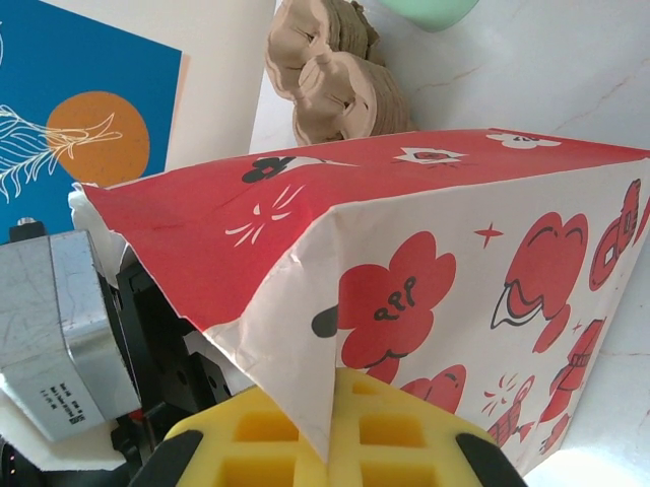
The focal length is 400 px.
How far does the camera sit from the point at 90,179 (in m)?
0.683

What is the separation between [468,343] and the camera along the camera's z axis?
0.134m

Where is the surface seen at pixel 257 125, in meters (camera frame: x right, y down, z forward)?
(-0.120, -0.217, 0.730)

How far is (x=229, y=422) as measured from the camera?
0.066 m

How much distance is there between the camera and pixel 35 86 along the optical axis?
61.4 centimetres

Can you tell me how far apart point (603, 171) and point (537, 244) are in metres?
0.044

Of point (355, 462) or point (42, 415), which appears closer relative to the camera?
point (355, 462)

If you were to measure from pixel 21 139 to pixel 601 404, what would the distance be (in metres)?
0.794

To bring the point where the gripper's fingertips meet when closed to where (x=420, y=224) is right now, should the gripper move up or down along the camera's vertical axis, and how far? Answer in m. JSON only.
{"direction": "up", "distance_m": 0.038}

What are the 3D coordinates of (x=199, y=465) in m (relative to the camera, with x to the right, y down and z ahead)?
(-0.017, 0.031, 0.055)

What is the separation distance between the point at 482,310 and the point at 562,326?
0.265 feet

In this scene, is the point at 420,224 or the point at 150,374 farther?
the point at 150,374

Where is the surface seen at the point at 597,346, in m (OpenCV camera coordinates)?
(0.169, 0.063, 0.243)

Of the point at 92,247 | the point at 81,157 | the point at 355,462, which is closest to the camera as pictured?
the point at 355,462

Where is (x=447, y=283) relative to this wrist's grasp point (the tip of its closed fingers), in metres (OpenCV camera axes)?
(0.034, -0.022, 0.018)

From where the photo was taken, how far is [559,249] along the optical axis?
0.149 metres

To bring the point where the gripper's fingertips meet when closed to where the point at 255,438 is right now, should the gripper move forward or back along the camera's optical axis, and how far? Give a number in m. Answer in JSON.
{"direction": "back", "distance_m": 0.024}

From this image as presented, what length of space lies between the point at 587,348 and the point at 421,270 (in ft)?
0.617

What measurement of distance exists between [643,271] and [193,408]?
0.902ft

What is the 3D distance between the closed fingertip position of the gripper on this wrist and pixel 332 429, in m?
0.030

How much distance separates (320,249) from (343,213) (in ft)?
0.034

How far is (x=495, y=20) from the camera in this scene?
1.151 ft

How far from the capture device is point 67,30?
0.622 m

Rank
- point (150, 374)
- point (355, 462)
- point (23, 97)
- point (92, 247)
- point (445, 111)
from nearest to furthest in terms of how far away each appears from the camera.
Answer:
1. point (355, 462)
2. point (92, 247)
3. point (150, 374)
4. point (445, 111)
5. point (23, 97)

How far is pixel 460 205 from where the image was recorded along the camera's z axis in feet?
0.332

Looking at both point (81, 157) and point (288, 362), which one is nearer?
point (288, 362)

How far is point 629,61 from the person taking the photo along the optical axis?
0.266 meters
